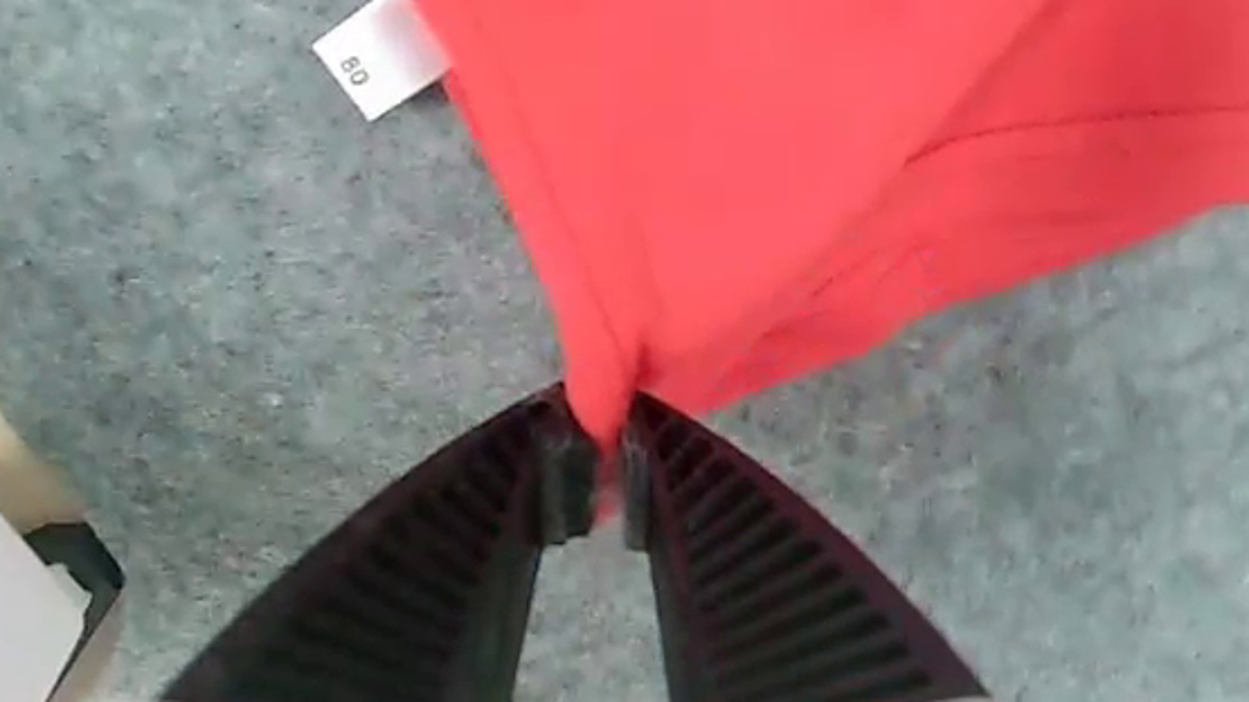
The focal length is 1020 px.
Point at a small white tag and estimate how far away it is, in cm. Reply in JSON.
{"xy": [372, 50], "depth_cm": 16.8}
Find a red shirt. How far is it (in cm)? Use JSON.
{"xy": [833, 3], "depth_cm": 15.1}
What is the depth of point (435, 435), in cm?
19.5
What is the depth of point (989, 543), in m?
0.23
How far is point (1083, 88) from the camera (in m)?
0.17
